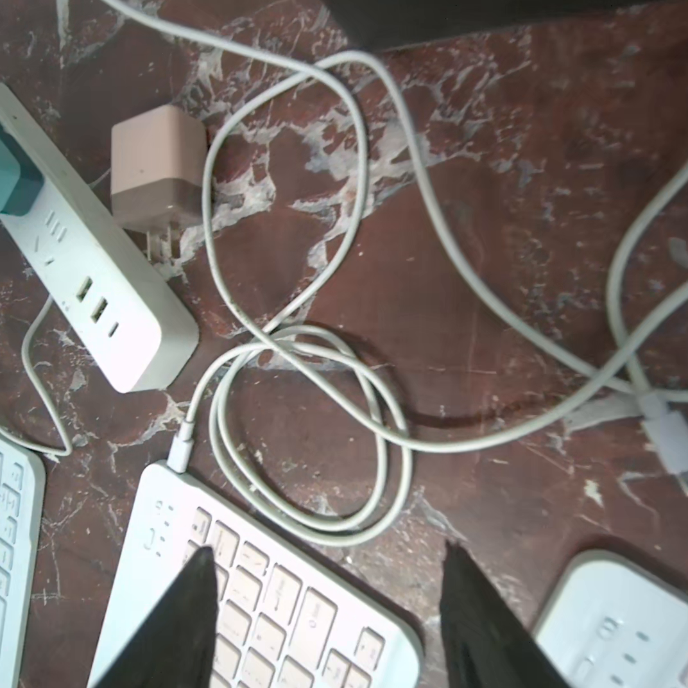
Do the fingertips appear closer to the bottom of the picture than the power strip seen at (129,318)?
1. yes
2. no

1.

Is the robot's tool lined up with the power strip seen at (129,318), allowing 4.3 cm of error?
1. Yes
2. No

2.

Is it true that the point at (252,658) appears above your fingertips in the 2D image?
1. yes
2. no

2.

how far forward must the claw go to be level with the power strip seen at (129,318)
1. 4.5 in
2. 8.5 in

1.

